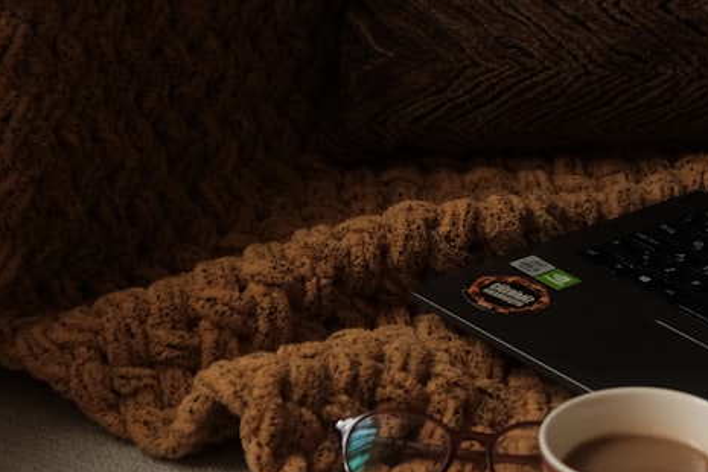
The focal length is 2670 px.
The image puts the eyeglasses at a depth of 122 cm.
